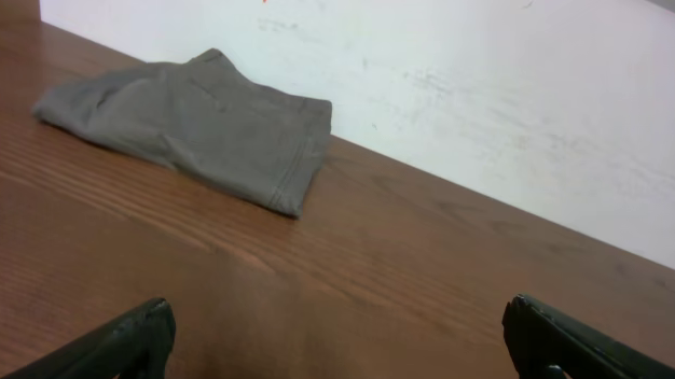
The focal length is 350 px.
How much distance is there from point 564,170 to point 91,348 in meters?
0.68

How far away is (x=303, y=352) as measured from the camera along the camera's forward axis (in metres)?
0.26

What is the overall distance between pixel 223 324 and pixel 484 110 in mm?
489

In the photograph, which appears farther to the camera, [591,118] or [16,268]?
[591,118]

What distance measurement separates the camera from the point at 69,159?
0.34 meters

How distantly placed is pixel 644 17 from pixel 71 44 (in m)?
0.83

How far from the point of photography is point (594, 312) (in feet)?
1.47

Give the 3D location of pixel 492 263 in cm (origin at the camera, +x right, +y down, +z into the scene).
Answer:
(20.5, 9.8, 45.9)

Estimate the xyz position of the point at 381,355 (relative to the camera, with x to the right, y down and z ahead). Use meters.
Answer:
(0.036, 0.135, 0.283)

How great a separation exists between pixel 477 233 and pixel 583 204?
26.5 centimetres

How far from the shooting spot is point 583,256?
0.58 m

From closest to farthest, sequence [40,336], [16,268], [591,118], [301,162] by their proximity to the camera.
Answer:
1. [40,336]
2. [16,268]
3. [301,162]
4. [591,118]

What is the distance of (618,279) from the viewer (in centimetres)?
55.4

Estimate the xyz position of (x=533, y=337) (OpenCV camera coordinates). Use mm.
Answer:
(45, 34, 80)

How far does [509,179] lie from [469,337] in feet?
1.19

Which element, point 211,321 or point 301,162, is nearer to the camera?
point 211,321

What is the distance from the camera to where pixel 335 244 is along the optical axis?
37.7 centimetres

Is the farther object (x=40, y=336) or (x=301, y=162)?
(x=301, y=162)

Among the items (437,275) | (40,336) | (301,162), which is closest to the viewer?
(40,336)

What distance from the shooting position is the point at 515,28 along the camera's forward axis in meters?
0.49

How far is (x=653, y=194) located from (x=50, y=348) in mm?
822

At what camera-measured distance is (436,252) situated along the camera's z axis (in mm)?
433

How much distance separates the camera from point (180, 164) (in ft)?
1.23
